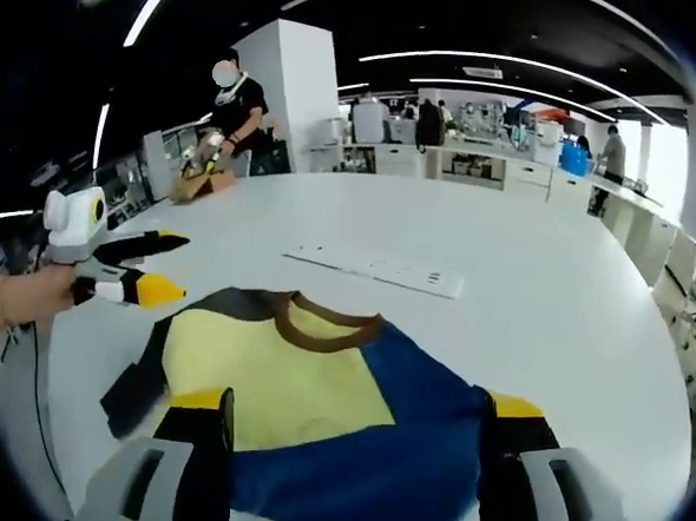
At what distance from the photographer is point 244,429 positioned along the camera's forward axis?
16.6cm

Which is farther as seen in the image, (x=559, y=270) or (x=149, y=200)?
(x=149, y=200)

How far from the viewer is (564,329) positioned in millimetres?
214

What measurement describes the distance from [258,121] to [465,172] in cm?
378.9

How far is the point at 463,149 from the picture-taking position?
6.178 ft

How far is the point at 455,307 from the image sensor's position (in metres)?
0.279

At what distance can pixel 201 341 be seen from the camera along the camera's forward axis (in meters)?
0.218

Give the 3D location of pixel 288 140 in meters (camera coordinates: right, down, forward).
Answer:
(-0.634, -1.284, 2.396)

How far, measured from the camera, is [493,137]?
414.9 cm

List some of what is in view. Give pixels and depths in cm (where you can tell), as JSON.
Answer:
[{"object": "long white power strip", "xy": [379, 270], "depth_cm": 36.2}, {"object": "cardboard box", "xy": [196, 185], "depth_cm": 101.3}, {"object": "black sleeve", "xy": [130, 387]}, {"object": "person", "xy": [236, 101], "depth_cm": 110.8}]

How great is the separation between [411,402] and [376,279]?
7.41 inches

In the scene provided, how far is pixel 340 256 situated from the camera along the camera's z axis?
406 millimetres

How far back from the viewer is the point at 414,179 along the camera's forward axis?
83.2cm

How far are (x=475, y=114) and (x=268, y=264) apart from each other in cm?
577.4

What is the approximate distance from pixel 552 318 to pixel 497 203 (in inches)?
18.18

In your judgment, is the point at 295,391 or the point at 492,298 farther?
the point at 492,298

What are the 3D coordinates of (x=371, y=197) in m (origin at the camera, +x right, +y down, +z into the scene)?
(0.062, -0.173, 0.668)
